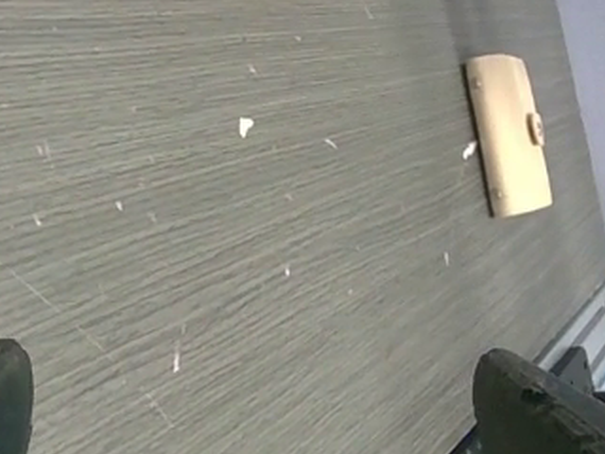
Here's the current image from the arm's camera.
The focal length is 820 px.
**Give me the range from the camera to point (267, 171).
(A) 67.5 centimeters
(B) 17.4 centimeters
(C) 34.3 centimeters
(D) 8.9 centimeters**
C

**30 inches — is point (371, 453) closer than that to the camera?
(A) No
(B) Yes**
B

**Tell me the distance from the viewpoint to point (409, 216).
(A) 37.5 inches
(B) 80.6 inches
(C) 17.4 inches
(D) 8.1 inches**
C

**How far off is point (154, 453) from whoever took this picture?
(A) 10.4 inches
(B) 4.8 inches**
A

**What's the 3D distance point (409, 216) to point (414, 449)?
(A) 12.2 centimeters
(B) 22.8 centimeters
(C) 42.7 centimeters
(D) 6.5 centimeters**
A

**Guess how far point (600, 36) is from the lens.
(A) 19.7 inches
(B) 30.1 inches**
B

